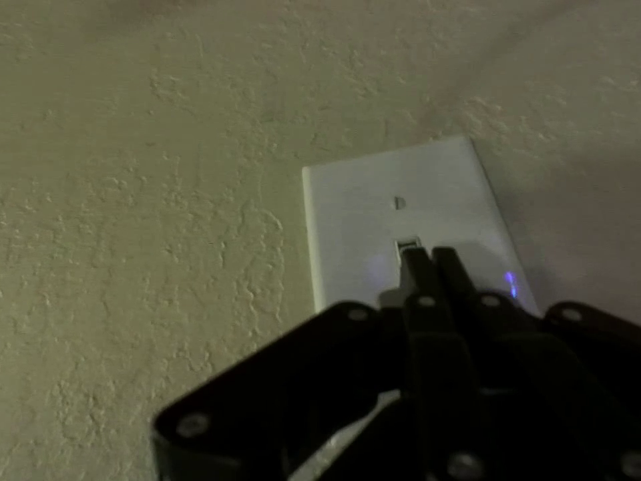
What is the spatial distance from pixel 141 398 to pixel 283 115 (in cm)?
15.3

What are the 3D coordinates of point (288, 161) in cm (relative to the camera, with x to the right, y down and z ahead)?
(-1.5, -3.9, 24.2)

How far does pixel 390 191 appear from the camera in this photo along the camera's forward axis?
21.7 cm

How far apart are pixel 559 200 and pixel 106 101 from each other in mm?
257

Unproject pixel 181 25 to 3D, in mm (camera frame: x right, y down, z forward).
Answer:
(-92, -143, 332)

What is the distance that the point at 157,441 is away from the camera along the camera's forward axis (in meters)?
0.08

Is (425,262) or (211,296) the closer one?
(425,262)

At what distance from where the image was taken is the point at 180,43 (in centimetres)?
32.0

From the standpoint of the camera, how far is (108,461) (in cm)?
17.7

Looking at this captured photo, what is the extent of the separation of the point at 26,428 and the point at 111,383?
34mm

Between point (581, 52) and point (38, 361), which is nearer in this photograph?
point (38, 361)

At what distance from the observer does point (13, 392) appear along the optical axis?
202 millimetres

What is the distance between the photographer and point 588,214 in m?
0.19

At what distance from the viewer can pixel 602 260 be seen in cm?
18.0

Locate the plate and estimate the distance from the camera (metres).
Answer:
[355, 214], 0.213 metres

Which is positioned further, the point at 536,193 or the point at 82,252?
the point at 82,252

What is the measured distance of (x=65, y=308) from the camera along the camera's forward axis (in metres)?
0.22

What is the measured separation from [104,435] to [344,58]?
0.718ft
